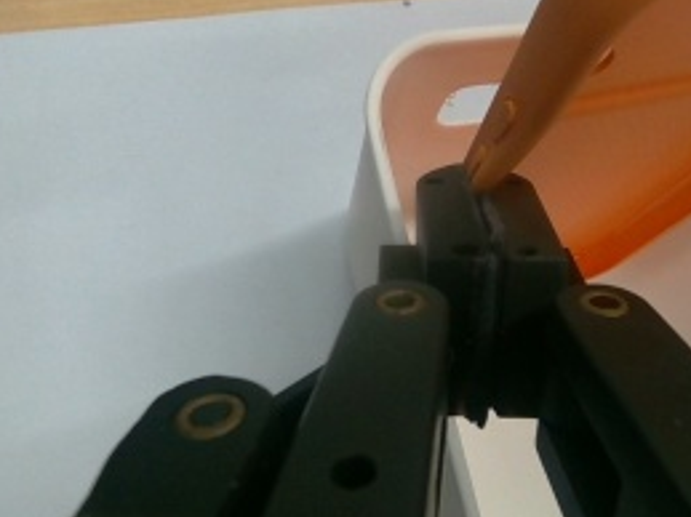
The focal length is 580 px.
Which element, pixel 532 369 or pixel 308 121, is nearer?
pixel 532 369

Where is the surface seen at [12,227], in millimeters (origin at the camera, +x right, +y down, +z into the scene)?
(-105, -10, 201)

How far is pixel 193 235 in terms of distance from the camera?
20.6cm

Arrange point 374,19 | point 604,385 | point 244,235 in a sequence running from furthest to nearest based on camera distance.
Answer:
point 374,19, point 244,235, point 604,385

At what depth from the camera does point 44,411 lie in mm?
189

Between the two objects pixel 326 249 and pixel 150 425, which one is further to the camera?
pixel 326 249

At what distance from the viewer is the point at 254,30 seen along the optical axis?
226 millimetres

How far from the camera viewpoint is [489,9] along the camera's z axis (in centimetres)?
23.6

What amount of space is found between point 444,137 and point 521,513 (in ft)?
0.427

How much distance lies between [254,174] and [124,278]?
2.17 inches

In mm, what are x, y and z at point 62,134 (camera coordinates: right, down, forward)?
(-93, -42, 209)

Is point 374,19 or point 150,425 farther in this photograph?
point 374,19

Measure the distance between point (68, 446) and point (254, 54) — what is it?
0.147 m

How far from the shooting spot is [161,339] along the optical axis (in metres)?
0.197

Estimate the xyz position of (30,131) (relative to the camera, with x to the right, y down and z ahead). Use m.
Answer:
(-0.103, -0.042, 0.209)

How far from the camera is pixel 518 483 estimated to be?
194 millimetres

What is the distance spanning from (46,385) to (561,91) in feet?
0.574

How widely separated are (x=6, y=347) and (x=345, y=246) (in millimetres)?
109

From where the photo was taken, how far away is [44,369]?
19.2 centimetres

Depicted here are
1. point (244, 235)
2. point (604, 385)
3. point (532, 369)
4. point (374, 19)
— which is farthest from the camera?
point (374, 19)

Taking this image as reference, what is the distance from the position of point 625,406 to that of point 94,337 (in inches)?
6.89

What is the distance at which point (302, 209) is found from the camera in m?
0.212

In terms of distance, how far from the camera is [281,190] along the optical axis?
212mm
